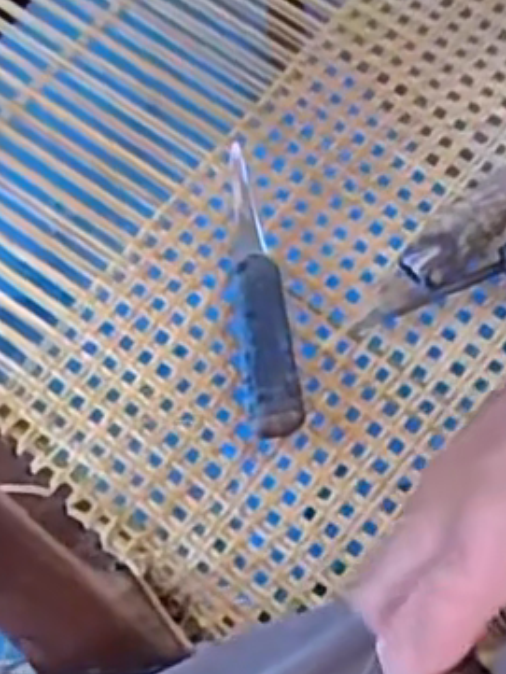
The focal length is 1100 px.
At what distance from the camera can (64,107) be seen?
23.08 inches

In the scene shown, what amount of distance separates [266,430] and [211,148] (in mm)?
161

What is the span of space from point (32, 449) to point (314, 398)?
0.136m

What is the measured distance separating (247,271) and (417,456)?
12.0 centimetres

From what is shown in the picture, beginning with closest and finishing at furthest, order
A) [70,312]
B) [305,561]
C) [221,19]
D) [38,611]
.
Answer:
[38,611] < [305,561] < [70,312] < [221,19]

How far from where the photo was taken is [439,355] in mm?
532

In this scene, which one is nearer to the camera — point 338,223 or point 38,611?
point 38,611

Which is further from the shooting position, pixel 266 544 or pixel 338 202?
pixel 338 202

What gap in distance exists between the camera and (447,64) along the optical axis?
59.4cm

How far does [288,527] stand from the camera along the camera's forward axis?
0.506 m

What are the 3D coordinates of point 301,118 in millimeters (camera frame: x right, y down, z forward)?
(26, -116, 585)

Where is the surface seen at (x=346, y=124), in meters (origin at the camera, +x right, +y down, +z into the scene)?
(0.050, -0.113, 0.584)

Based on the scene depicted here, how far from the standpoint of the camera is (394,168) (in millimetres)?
573

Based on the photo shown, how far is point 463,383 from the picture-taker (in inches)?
20.73

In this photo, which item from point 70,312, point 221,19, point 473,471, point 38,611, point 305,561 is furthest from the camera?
point 221,19

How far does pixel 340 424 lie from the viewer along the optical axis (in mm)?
521

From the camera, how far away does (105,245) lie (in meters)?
0.562

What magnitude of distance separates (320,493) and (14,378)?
0.520 ft

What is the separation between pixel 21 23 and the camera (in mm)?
610

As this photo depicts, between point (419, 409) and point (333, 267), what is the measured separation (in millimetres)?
84

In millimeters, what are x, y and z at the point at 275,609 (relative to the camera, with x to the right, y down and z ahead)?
(10, 122, 494)

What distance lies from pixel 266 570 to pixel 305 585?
19 millimetres

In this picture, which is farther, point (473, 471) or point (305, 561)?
point (305, 561)
